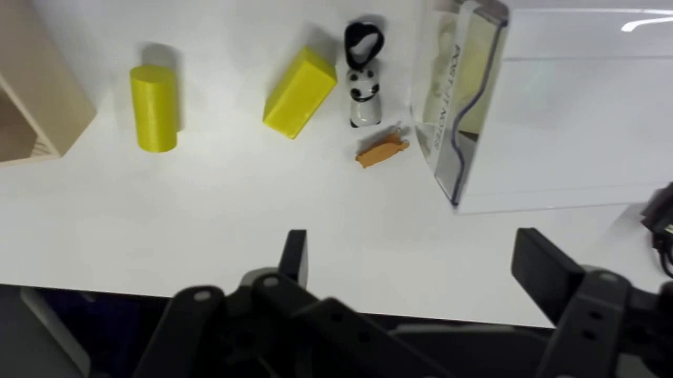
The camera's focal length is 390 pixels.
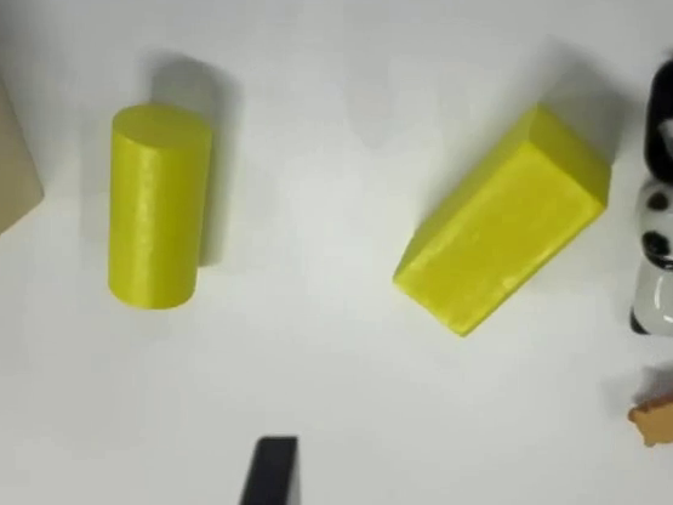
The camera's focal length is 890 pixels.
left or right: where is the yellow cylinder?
left
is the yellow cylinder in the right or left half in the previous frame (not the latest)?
left
